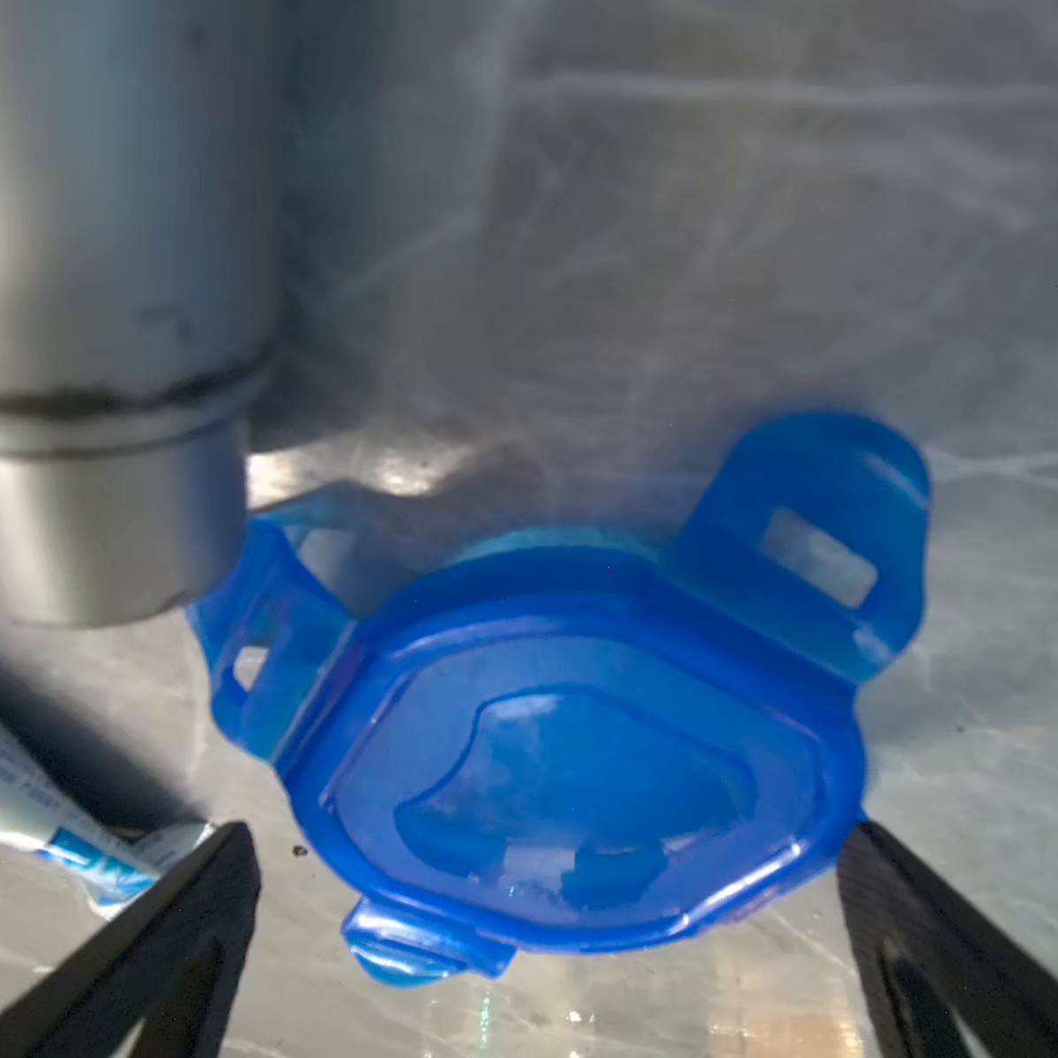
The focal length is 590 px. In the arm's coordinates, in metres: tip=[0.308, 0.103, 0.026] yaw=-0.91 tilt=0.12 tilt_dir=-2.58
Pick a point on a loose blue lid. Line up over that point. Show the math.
Loose blue lid: at (572, 780)
Spot straight below the gripper: (550, 830)
Gap right in the picture ≈ 0.004 m
Gap up in the picture ≈ 0.011 m
Picture right, in the arm's axes = (cos(yaw), sin(yaw)) = (cos(-0.91), sin(-0.91)) = (0.614, -0.790)
Picture up, in the arm's axes = (-sin(yaw), cos(yaw)) = (0.790, 0.614)
Move = gap right × picture right + gap up × picture up = 0.004 × (0.614, -0.790) + 0.011 × (0.790, 0.614) = (0.011, 0.004) m
Target = tip + move = (0.308, 0.103) + (0.011, 0.004) = (0.319, 0.107) m
Length of the move = √(0.011² + 0.004²) = 0.012 m
Lined up to begin with (within 0.02 m)? 0.012 < 0.02, so yes
